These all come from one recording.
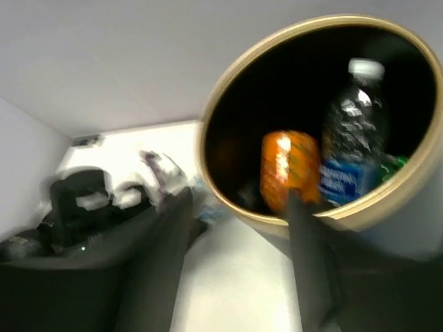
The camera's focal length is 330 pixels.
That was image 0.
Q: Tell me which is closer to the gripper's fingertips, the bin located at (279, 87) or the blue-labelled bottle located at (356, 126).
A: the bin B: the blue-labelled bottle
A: B
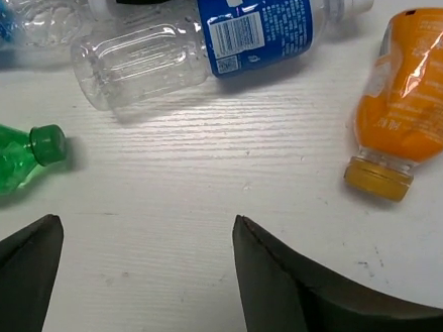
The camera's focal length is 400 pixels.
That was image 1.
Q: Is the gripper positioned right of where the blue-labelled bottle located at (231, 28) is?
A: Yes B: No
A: B
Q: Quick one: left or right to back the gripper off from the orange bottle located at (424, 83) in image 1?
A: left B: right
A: A
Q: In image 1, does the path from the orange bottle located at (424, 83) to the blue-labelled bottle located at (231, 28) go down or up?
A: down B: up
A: B
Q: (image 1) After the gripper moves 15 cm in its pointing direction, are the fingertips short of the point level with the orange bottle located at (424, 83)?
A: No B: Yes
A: A
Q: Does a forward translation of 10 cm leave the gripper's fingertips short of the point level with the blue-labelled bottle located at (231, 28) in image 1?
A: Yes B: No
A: A
